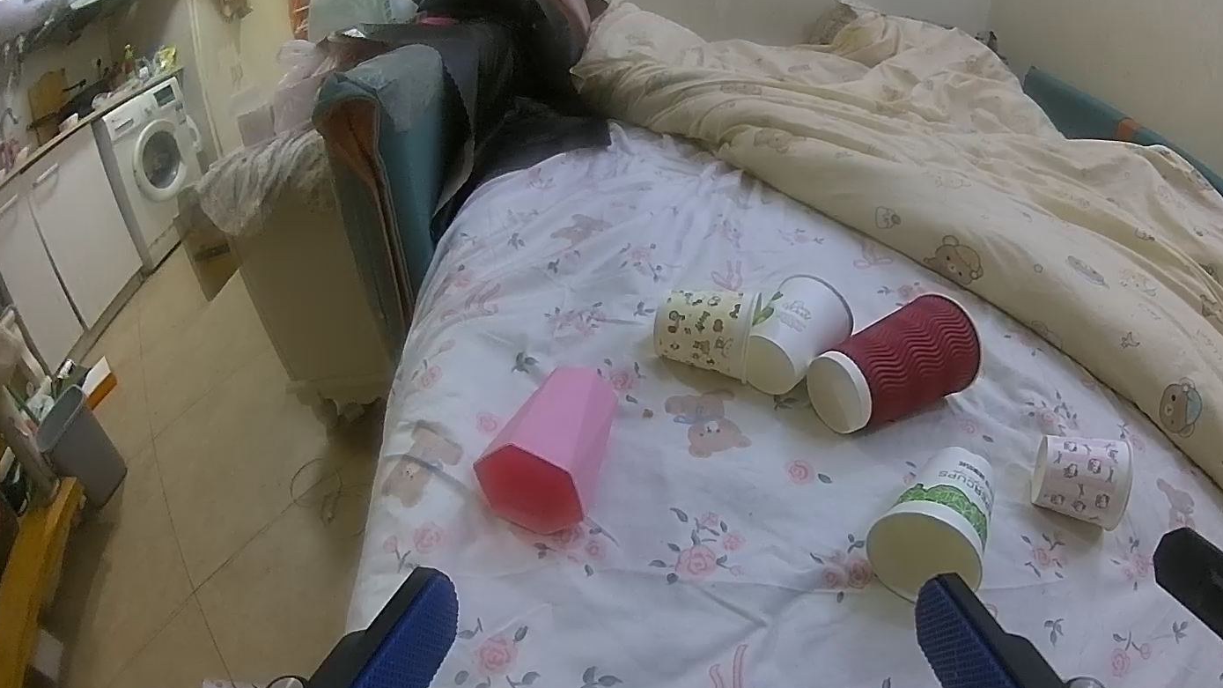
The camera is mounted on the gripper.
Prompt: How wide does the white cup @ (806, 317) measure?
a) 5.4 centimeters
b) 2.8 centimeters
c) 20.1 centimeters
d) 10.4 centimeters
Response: a

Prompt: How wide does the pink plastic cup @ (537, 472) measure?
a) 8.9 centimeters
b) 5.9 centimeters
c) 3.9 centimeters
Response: b

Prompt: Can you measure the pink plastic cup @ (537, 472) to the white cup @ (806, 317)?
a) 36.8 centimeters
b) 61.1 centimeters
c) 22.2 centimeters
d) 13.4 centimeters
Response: c

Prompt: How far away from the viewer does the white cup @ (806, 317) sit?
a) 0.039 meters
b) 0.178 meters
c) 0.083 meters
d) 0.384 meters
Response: d

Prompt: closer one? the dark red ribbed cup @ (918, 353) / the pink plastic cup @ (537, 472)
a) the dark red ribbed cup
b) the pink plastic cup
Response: b

